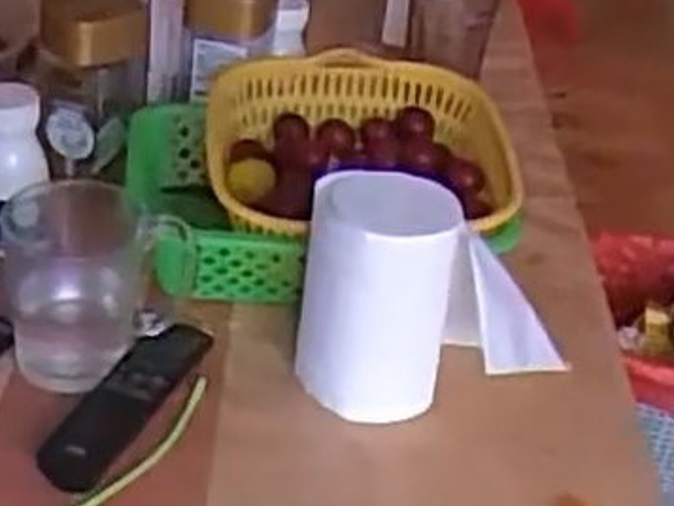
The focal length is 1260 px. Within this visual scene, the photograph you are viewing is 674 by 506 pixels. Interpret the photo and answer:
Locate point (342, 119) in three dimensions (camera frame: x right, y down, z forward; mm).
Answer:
(4, -96, 908)

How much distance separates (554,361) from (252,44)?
12.44 inches

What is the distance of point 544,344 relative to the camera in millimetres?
763

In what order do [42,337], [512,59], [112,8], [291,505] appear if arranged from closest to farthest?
[291,505]
[42,337]
[112,8]
[512,59]

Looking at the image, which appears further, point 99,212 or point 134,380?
point 99,212

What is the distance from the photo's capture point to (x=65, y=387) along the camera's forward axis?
0.715 metres

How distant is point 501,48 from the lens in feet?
3.812

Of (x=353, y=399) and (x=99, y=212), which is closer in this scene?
(x=353, y=399)

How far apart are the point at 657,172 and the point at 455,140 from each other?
0.954 metres

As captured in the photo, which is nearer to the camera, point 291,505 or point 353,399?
point 291,505

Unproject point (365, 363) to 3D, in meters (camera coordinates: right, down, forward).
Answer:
(0.015, 0.062, 0.714)

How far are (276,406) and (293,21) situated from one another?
353 millimetres

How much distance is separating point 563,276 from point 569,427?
175 millimetres

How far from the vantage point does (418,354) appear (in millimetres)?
704

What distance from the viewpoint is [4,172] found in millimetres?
779

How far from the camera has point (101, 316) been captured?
28.90 inches

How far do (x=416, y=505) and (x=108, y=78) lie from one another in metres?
0.393

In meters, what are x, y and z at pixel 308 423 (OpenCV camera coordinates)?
(-0.016, 0.096, 0.717)

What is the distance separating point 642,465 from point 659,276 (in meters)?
0.647

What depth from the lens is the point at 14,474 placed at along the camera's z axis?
65.9cm

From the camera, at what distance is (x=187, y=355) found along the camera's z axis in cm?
74.3

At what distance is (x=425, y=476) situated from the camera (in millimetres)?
691

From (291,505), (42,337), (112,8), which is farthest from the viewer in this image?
(112,8)
